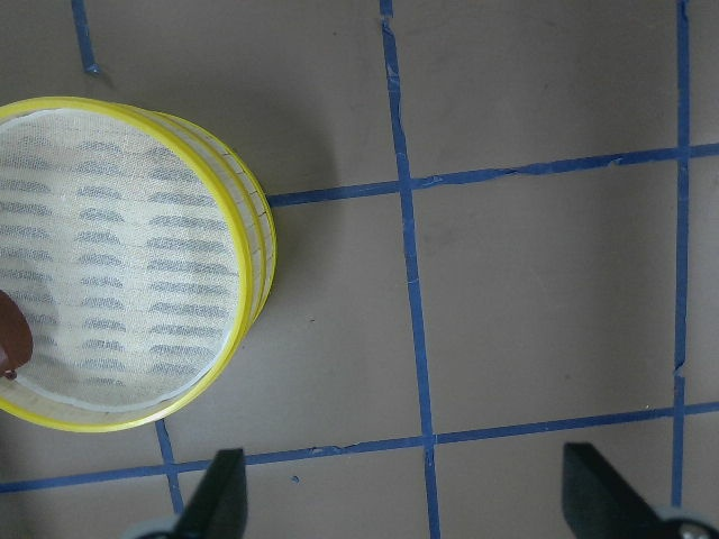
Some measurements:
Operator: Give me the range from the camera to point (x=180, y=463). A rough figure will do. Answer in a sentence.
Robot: Measured from the camera, point (x=180, y=463) is 20 inches away.
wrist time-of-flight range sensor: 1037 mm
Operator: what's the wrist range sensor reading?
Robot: the wrist range sensor reads 1037 mm.
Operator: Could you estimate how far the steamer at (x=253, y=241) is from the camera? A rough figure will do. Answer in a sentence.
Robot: From the look of it, the steamer at (x=253, y=241) is 14 inches from the camera.
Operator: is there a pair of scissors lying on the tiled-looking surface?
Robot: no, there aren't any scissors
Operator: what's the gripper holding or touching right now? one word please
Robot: nothing
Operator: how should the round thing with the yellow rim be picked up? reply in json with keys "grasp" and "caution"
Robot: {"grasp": "hold it by the outer side, keeping it level", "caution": "go gently so the round layers don't tip or get squashed"}
